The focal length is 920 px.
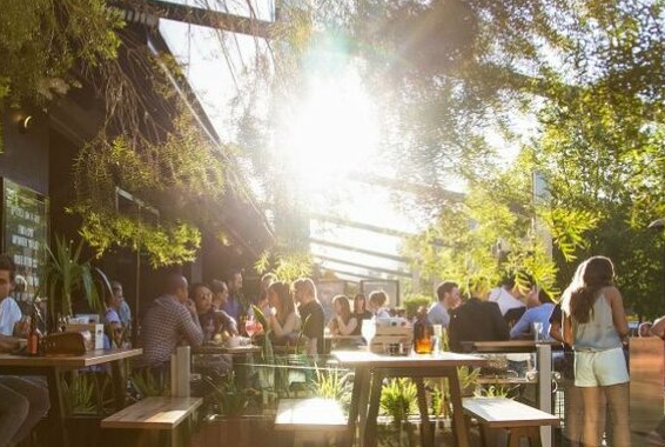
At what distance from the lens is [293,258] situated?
13.8 ft

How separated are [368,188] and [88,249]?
7498mm

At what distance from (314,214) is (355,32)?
44.7 inches

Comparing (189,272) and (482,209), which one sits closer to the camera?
(482,209)

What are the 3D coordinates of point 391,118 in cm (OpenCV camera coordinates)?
(18, -31, 274)

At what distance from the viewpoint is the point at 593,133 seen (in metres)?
2.26

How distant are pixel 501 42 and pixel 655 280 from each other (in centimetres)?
2250

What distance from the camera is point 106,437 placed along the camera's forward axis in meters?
5.18

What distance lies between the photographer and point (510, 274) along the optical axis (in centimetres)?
368

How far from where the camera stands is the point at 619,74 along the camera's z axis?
211cm

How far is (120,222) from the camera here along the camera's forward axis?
5.19 meters

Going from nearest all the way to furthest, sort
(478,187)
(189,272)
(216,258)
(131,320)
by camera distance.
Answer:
(478,187), (131,320), (189,272), (216,258)

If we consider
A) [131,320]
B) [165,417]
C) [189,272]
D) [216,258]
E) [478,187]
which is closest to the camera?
[478,187]

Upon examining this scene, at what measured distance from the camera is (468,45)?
8.57 ft

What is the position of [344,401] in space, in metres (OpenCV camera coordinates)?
(0.08, 1.08, 5.55)

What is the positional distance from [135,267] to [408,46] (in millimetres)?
10495

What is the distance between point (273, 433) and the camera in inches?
206

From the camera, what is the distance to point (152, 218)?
5.72 meters

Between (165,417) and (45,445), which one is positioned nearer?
(165,417)

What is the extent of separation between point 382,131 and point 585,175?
1.98 ft

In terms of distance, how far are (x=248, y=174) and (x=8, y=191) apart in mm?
2942

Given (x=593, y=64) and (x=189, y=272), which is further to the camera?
(x=189, y=272)

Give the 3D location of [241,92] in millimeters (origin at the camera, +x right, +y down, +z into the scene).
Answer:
(-381, -546, 3846)
